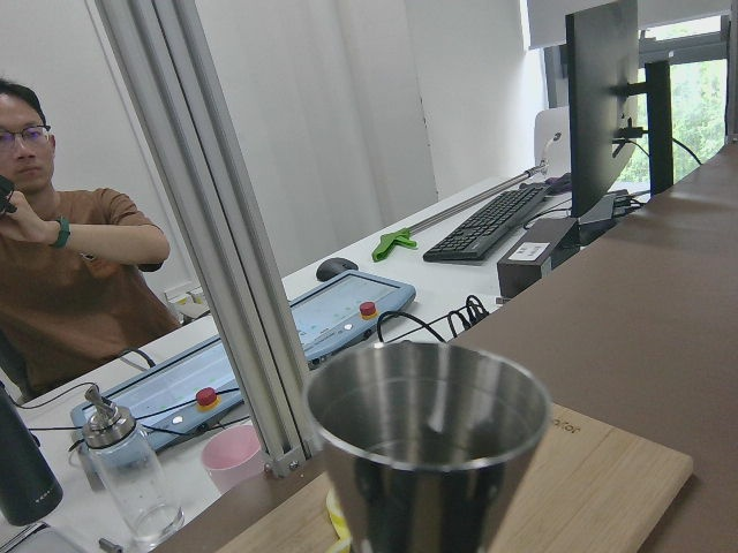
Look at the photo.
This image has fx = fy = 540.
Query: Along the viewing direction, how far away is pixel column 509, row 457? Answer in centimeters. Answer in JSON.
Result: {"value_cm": 15.0}
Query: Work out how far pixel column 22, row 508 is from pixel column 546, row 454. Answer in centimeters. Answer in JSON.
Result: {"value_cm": 65.5}
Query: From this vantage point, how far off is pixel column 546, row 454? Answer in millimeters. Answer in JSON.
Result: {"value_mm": 457}
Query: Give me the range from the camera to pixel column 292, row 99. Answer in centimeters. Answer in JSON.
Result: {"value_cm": 264.0}
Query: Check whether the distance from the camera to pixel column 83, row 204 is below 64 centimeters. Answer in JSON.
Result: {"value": false}
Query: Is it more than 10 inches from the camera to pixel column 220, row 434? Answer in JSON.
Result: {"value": true}
